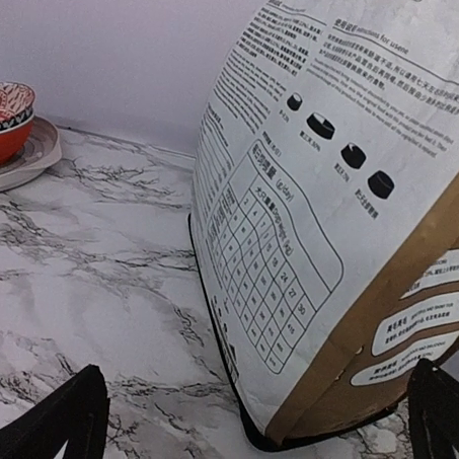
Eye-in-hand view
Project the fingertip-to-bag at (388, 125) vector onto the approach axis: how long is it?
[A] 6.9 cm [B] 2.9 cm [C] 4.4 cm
A

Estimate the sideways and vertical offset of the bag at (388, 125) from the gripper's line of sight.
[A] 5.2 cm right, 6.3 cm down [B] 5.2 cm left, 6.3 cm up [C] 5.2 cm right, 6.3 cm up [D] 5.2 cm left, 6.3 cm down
C

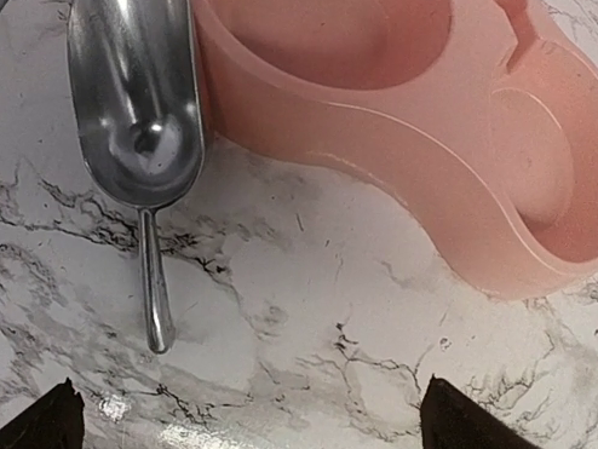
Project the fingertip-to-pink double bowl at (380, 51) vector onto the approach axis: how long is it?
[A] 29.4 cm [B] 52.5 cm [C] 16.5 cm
C

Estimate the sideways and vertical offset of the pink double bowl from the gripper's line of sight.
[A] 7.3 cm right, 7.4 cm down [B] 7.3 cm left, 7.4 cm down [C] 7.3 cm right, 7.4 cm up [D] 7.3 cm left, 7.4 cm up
C

